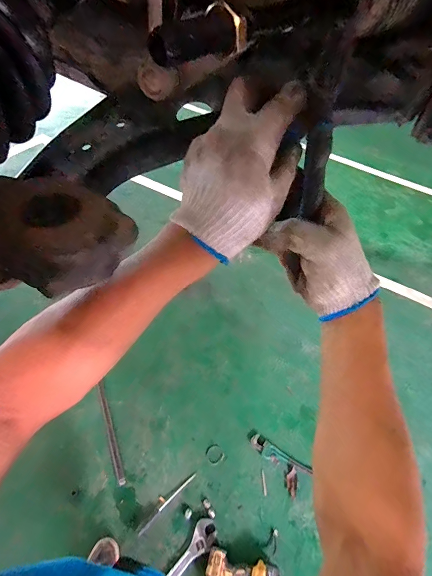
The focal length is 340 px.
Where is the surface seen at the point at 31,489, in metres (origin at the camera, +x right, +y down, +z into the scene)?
(-0.666, 0.727, 1.221)

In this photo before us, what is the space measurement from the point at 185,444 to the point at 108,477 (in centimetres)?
33.0

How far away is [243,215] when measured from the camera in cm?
26.0

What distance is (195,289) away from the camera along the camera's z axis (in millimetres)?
2053

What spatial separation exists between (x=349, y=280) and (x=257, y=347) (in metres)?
1.60

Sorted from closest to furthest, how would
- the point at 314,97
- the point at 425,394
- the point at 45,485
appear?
the point at 314,97 < the point at 45,485 < the point at 425,394

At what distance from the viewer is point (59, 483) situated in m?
1.26

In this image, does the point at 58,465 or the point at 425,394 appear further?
the point at 425,394

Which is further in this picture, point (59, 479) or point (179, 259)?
point (59, 479)

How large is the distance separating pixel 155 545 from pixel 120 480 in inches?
10.10

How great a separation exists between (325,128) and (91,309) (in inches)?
9.72

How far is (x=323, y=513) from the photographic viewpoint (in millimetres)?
301

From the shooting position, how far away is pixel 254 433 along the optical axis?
152.2cm

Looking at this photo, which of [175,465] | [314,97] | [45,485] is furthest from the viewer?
[175,465]

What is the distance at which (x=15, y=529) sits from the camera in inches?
45.06

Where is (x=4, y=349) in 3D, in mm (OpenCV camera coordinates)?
(-179, 52, 287)

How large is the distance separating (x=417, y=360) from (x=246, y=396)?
114.9 centimetres

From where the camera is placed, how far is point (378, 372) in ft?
0.97

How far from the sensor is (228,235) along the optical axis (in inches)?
10.48

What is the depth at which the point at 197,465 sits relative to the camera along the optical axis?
140.8cm

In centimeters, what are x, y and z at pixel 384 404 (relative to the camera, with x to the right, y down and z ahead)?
(14.2, 9.8, 28.6)

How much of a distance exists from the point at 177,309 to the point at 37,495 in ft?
3.44

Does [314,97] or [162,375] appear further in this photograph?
[162,375]
